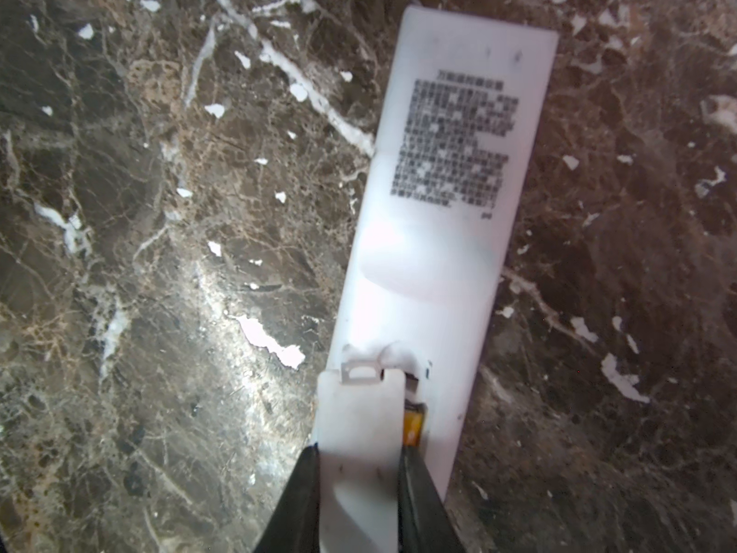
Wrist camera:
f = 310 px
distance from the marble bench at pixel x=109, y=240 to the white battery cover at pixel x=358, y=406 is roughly 5 inches
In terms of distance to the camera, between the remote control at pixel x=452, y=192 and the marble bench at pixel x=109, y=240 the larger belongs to the marble bench.
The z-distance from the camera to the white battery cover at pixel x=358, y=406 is 3 inches.
